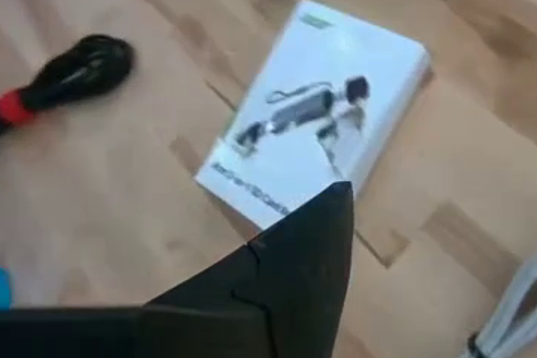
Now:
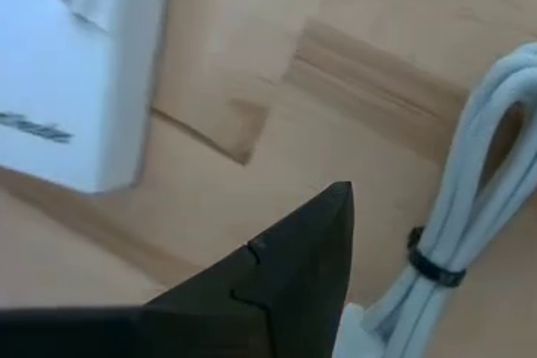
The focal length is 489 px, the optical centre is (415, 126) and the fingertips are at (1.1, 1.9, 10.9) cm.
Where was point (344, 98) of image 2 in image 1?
[453, 246]
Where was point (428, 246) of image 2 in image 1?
[480, 342]
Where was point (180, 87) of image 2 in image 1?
[365, 217]
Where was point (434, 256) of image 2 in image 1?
[482, 348]
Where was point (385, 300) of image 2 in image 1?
out of view
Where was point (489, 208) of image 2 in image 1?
[518, 332]
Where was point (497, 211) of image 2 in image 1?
[522, 335]
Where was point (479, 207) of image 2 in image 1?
[512, 329]
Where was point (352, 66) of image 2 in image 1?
[462, 230]
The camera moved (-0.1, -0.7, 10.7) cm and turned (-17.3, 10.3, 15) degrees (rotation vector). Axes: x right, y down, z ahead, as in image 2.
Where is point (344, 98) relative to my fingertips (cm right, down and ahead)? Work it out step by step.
In image 1: (453, 246)
Lens distortion: small
Corrected for the turn = (453, 246) rotated by (17.3, -10.3, -15) degrees = (375, 95)
Disparity in x = 375 - 344 = 31 px
Pixels from centre = 375 - 415 = -40 px
Depth = (focal length * move right - pixels from centre * move ahead) / disparity = (489 * (-0.1) - (-40) * 10.7) / 31 = (-48.9 - (-428)) / 31 = 379.1 / 31 = 12.2 cm
Right of the camera = (x - centre x) * depth / focal length = (344 - 415) * 12.2 / 489 = -1.8 cm
Down from the camera = (y - centre y) * depth / focal length = (98 - 126) * 12.2 / 489 = -0.7 cm
Offset = (right, down, depth) - fingertips = (-1.8, -0.7, 12.2) - (1.1, 1.9, 10.9) = (-2.9, -2.6, 1.3) cm
Between the fingers? no
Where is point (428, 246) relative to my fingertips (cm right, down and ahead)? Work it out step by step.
In image 1: (480, 342)
Lens distortion: small
Corrected for the turn = (480, 342) rotated by (17.3, -10.3, -15) degrees = (421, 171)
Disparity in y = 171 - 246 = -75 px
Pixels from centre = 171 - 126 = 45 px
Depth = (focal length * move down - pixels from centre * move ahead) / disparity = (489 * (-0.7) - 45 * 10.7) / (-75) = (-342.3 - 481.5) / (-75) = -823.8 / (-75) = 11.0 cm
Right of the camera = (x - centre x) * depth / focal length = (428 - 415) * 11.0 / 489 = 0.3 cm
Down from the camera = (y - centre y) * depth / focal length = (246 - 126) * 11.0 / 489 = 2.7 cm
Offset = (right, down, depth) - fingertips = (0.3, 2.7, 11.0) - (1.1, 1.9, 10.9) = (-0.8, 0.8, 0.1) cm
Between the fingers? yes
